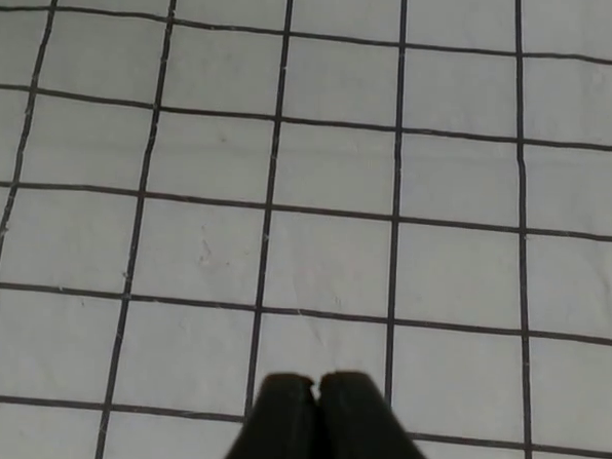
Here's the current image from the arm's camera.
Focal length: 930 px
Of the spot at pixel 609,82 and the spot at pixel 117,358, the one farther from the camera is the spot at pixel 609,82.
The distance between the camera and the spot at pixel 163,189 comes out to fourteen inches.
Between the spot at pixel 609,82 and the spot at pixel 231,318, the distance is seven inches.
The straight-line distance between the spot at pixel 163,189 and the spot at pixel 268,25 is three inches.
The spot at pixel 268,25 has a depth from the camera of fifteen inches.
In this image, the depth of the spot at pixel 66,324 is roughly thirteen inches.
